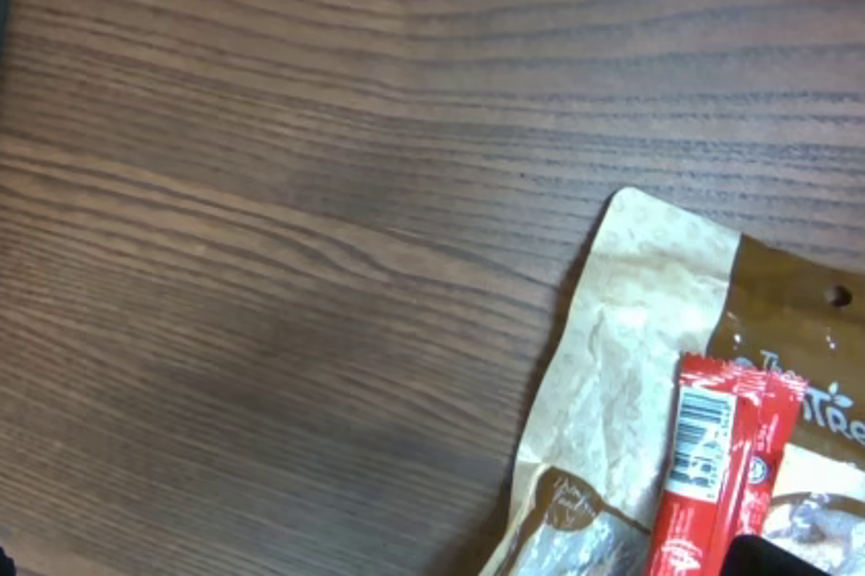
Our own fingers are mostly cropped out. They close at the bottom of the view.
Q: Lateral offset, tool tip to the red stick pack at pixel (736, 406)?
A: Estimate: 11.6 centimetres right.
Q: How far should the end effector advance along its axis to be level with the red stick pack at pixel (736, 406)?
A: About 10.0 centimetres along the axis.
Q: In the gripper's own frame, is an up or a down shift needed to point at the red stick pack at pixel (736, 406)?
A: Go down.
